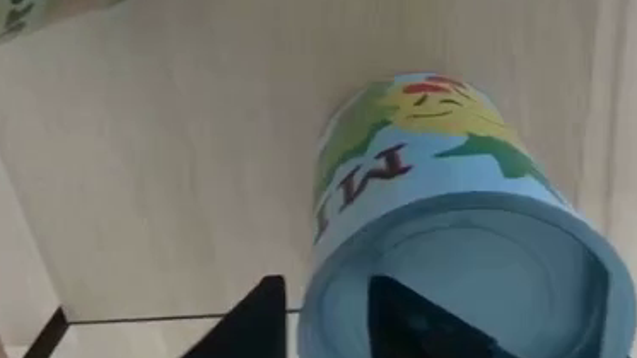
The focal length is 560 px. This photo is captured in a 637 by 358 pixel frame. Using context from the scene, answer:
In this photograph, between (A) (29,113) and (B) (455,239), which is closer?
(B) (455,239)

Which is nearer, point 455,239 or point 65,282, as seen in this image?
point 455,239

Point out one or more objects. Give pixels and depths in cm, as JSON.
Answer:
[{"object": "mixed-fruit can", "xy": [490, 270], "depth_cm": 11.6}]

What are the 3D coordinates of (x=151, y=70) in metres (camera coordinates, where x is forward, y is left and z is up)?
(0.216, 0.066, 0.043)

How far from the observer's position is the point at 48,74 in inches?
8.58

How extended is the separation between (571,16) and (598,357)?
0.463 ft

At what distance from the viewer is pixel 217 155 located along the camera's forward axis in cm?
23.1

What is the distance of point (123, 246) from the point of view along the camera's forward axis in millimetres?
251

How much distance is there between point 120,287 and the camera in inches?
10.25

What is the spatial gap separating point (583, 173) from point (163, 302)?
0.197 metres

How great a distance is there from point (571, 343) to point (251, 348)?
77 millimetres

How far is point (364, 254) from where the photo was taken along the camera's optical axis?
0.369 feet

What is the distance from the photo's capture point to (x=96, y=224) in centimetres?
24.6

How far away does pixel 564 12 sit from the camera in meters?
0.208

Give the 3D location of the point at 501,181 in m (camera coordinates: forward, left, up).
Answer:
(0.103, -0.033, -0.001)

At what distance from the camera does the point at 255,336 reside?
0.075 metres

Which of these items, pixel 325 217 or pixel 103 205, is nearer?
pixel 325 217

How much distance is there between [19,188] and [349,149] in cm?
17.3
